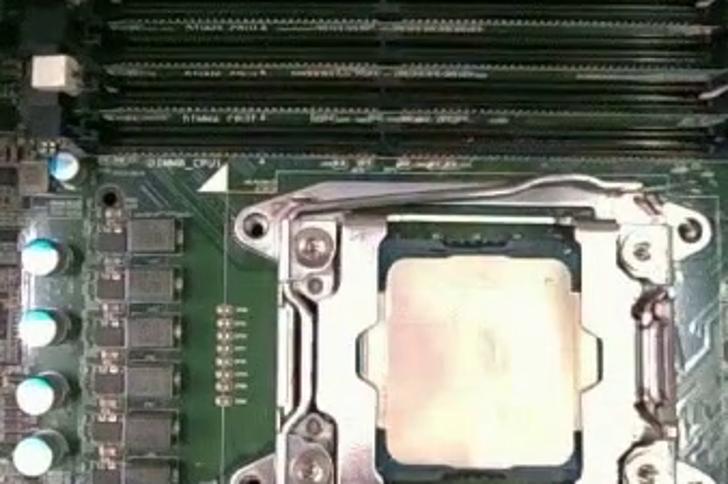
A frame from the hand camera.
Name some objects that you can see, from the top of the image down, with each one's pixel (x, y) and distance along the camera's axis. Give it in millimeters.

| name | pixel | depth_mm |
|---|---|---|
| black RAM slot | [610, 39] | 185 |
| blue silver capacitor | [65, 166] | 179 |

